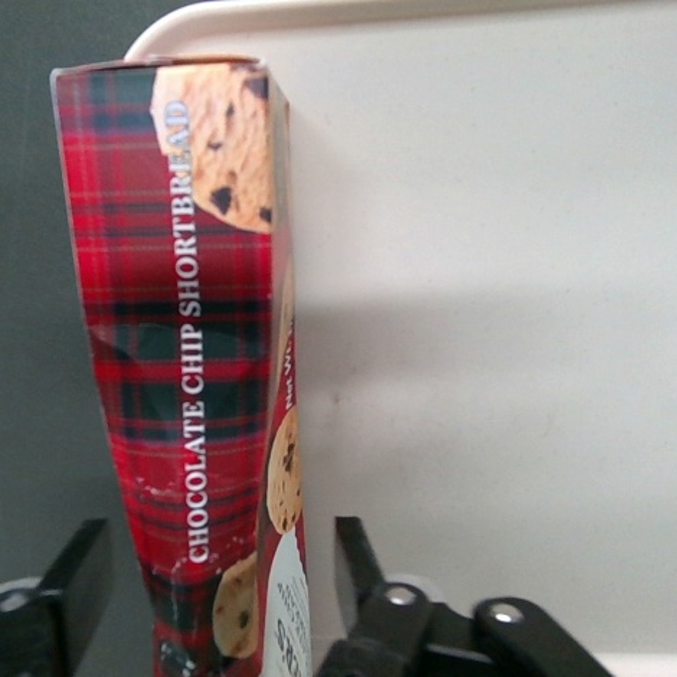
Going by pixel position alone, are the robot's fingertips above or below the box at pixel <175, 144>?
below
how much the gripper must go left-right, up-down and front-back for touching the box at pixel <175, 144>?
0.2 cm to the left / 9.7 cm up / 5.7 cm back
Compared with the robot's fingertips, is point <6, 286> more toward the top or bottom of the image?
top
